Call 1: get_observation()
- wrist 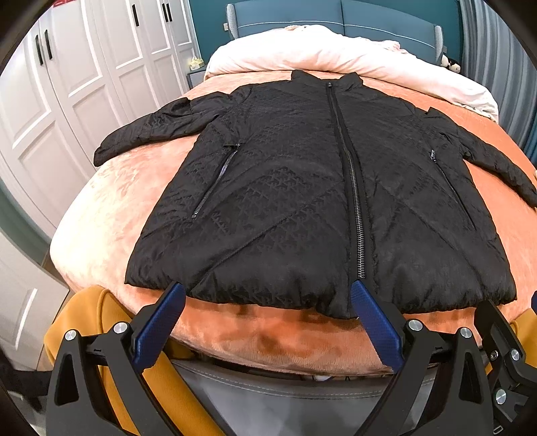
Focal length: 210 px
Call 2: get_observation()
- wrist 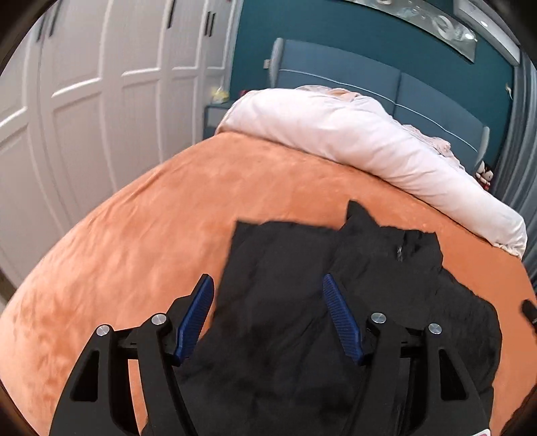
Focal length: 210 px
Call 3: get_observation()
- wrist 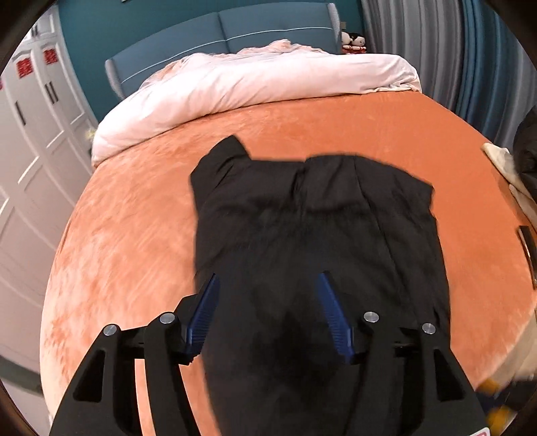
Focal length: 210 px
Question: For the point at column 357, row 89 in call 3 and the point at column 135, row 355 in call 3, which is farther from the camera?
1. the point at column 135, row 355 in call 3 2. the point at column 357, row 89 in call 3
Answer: 2

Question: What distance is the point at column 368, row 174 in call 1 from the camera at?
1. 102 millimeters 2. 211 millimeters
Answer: 2

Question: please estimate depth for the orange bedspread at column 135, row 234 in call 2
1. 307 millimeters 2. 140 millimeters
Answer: 1

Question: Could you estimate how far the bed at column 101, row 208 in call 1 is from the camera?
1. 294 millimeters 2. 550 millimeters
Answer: 1

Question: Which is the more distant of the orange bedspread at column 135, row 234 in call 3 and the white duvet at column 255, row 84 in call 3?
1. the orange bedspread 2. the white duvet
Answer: 2

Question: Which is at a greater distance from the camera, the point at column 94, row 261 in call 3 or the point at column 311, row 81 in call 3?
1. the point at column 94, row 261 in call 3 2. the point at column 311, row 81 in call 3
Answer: 2

